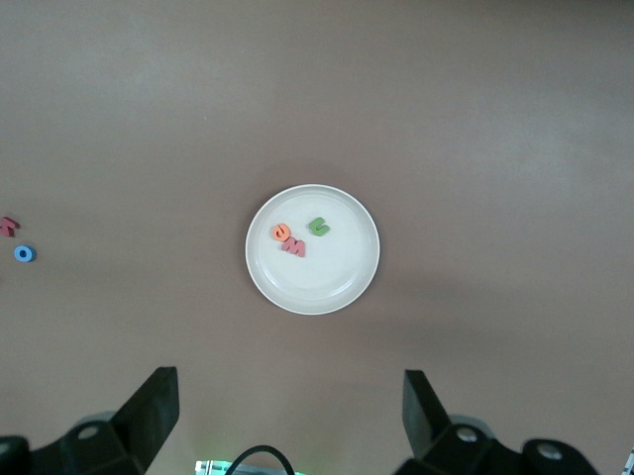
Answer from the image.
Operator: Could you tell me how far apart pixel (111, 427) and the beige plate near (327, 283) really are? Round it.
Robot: approximately 0.49 metres
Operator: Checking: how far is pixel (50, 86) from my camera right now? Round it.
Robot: approximately 0.53 metres
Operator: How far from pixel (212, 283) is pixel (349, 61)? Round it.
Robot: approximately 0.39 metres
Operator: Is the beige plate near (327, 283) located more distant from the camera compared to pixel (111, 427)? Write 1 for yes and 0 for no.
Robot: 1
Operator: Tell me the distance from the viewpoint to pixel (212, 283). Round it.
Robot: approximately 0.60 metres
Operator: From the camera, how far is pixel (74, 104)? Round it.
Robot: approximately 0.53 metres
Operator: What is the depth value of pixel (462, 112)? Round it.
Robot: approximately 0.56 metres
